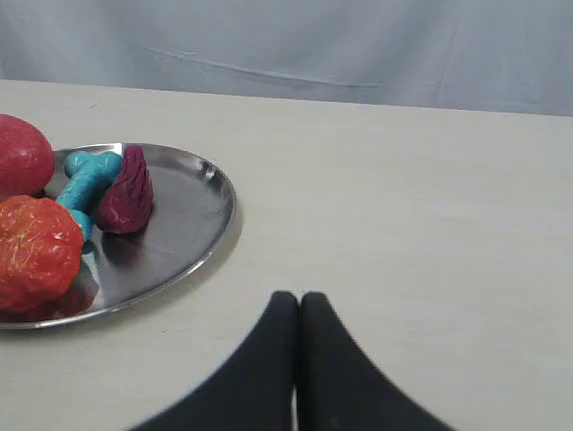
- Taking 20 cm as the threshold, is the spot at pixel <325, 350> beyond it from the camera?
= no
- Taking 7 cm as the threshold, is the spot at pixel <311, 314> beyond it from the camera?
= yes
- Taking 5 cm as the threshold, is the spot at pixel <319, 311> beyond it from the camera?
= yes
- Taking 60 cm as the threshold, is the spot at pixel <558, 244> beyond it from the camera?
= no
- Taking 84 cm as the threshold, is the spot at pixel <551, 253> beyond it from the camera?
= no
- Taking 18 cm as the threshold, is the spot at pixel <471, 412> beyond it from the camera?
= yes
